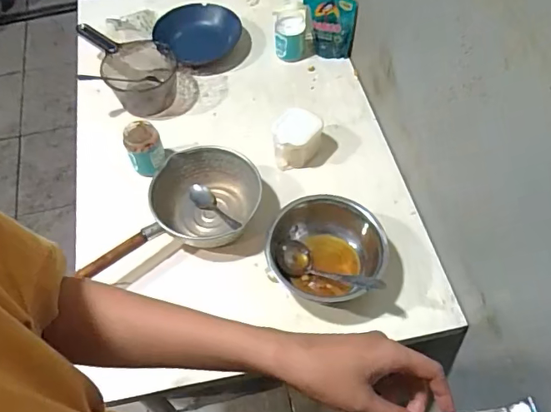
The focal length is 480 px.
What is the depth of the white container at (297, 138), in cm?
90.1
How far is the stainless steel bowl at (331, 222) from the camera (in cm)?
76.9
